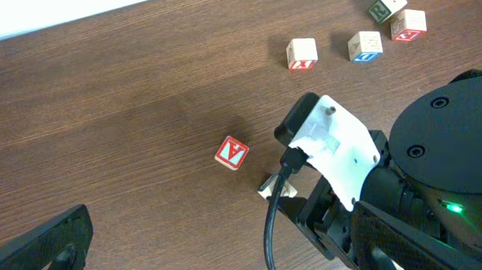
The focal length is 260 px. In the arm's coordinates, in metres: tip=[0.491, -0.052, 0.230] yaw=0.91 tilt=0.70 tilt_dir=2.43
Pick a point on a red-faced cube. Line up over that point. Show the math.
Red-faced cube: pixel (409, 21)
Going straight down, the gripper lands at: (213, 198)
Gap right in the picture ≈ 0.267 m
Gap up in the picture ≈ 0.239 m
Picture right, in the arm's axes = (cos(yaw), sin(yaw)) = (cos(0.91), sin(0.91)) = (0.614, 0.790)
Picture up, in the arm's axes = (-sin(yaw), cos(yaw)) = (-0.790, 0.614)
Move = gap right × picture right + gap up × picture up = 0.267 × (0.614, 0.790) + 0.239 × (-0.790, 0.614) = (-0.025, 0.358) m
Goal = tip + move = (0.491, -0.052) + (-0.025, 0.358) = (0.466, 0.306) m
Distance to move = √((-0.025)² + 0.358²) = 0.359 m
Already lined up (within 0.02 m)? 0.359 ≥ 0.02, so no
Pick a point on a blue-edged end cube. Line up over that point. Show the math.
Blue-edged end cube: pixel (365, 46)
Going straight down, the gripper lands at: (213, 198)
Gap right in the picture ≈ 0.199 m
Gap up in the picture ≈ 0.198 m
Picture right, in the arm's axes = (cos(yaw), sin(yaw)) = (cos(0.91), sin(0.91)) = (0.614, 0.790)
Picture up, in the arm's axes = (-sin(yaw), cos(yaw)) = (-0.790, 0.614)
Move = gap right × picture right + gap up × picture up = 0.199 × (0.614, 0.790) + 0.198 × (-0.790, 0.614) = (-0.034, 0.279) m
Goal = tip + move = (0.491, -0.052) + (-0.034, 0.279) = (0.457, 0.227) m
Distance to move = √((-0.034)² + 0.279²) = 0.281 m
Already lined up (within 0.02 m)? 0.281 ≥ 0.02, so no
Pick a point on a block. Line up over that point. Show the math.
Block: pixel (301, 52)
Going straight down, the gripper lands at: (213, 198)
Gap right in the picture ≈ 0.112 m
Gap up in the picture ≈ 0.185 m
Picture right, in the arm's axes = (cos(yaw), sin(yaw)) = (cos(0.91), sin(0.91)) = (0.614, 0.790)
Picture up, in the arm's axes = (-sin(yaw), cos(yaw)) = (-0.790, 0.614)
Move = gap right × picture right + gap up × picture up = 0.112 × (0.614, 0.790) + 0.185 × (-0.790, 0.614) = (-0.077, 0.202) m
Goal = tip + move = (0.491, -0.052) + (-0.077, 0.202) = (0.414, 0.150) m
Distance to move = √((-0.077)² + 0.202²) = 0.216 m
Already lined up (within 0.02 m)? 0.216 ≥ 0.02, so no
